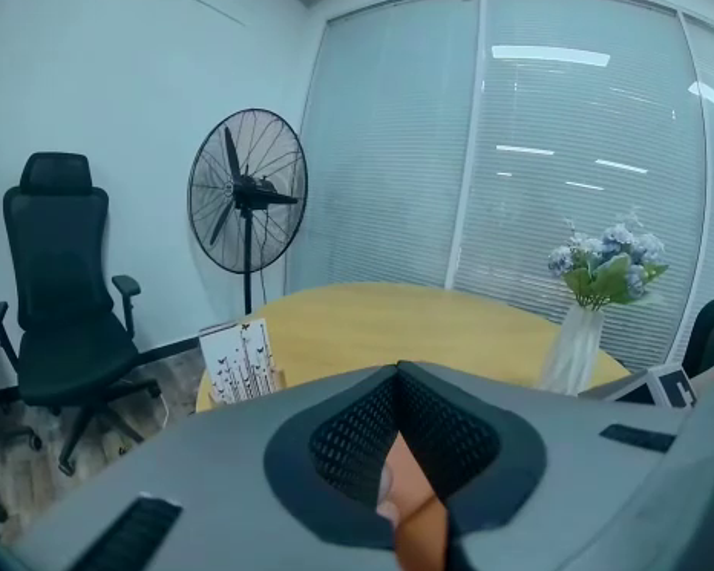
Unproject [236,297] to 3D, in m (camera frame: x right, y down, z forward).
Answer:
(-0.842, 0.101, 1.599)

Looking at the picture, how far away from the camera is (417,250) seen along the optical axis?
105.5 cm

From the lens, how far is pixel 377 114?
1.016 meters

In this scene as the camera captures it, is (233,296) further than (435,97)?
Yes

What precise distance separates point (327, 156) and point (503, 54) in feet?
3.605

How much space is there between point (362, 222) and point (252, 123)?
746mm

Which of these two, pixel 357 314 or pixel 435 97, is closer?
pixel 357 314

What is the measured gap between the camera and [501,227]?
808 millimetres

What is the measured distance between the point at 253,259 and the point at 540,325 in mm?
1328

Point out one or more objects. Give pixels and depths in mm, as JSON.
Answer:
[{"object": "standing fan", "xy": [245, 192], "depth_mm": 1022}]

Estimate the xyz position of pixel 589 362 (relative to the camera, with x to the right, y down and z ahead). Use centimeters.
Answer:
(30.1, 12.0, 21.6)

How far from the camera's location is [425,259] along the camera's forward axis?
1.041 metres

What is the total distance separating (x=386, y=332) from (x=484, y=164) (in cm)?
79.7

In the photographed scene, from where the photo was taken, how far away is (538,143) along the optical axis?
632mm

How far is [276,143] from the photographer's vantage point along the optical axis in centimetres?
93.3

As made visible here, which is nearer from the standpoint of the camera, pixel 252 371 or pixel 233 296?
pixel 252 371

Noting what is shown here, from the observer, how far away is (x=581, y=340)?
0.221 metres

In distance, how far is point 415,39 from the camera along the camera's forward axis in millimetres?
780
